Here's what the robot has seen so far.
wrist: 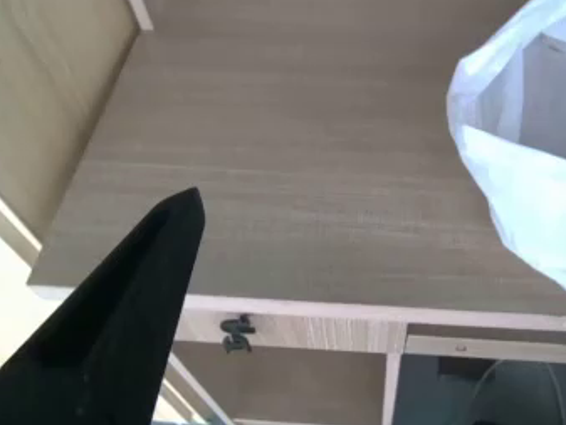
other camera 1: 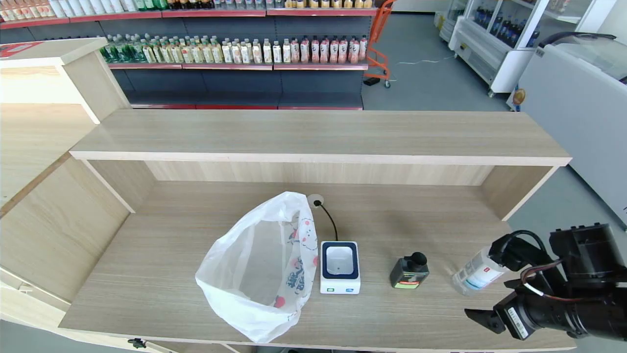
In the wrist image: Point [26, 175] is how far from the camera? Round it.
about 53 cm
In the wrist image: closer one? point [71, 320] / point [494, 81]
point [71, 320]
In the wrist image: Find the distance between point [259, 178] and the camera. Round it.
about 53 cm
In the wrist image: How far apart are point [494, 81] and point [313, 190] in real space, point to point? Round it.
about 19 cm
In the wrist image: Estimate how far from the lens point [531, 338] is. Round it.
about 51 cm
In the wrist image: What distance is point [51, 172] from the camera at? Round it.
about 56 cm
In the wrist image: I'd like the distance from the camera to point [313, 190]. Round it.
about 51 cm
